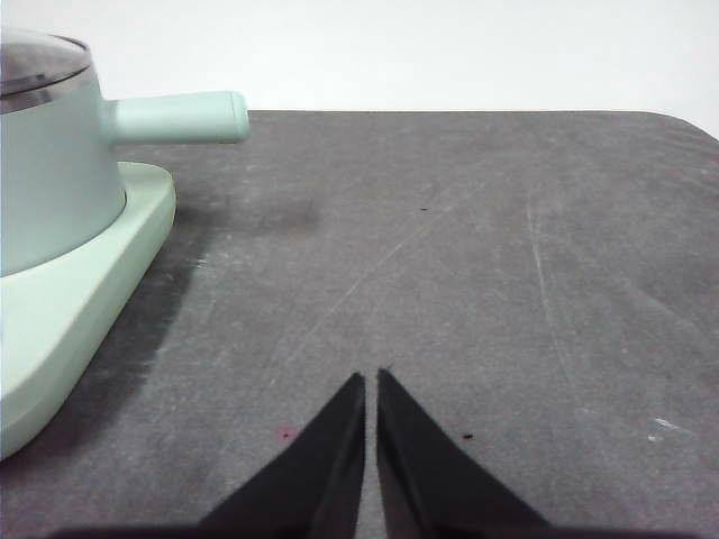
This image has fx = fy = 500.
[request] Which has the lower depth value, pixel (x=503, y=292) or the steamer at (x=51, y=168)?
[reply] the steamer at (x=51, y=168)
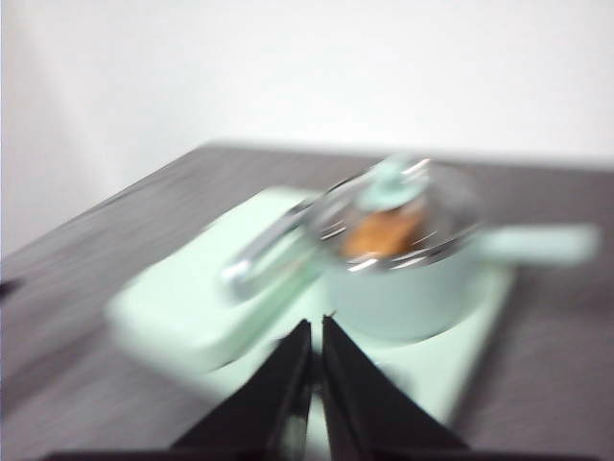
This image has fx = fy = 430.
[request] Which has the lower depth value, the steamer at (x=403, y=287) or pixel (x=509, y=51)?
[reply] the steamer at (x=403, y=287)
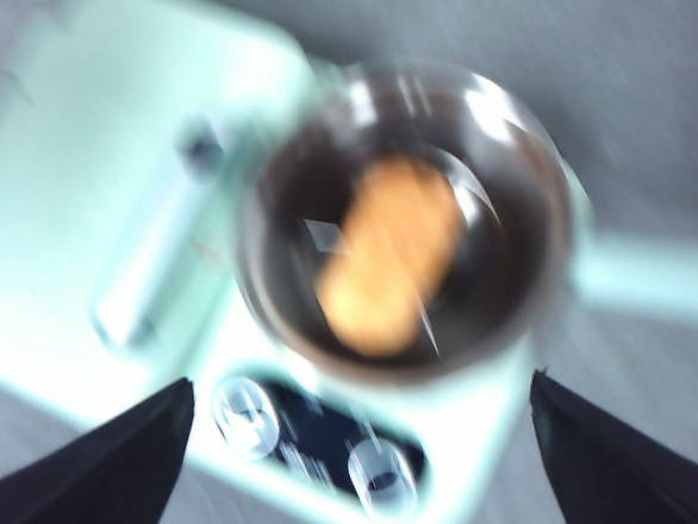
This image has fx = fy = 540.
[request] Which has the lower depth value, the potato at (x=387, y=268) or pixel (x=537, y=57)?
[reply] the potato at (x=387, y=268)
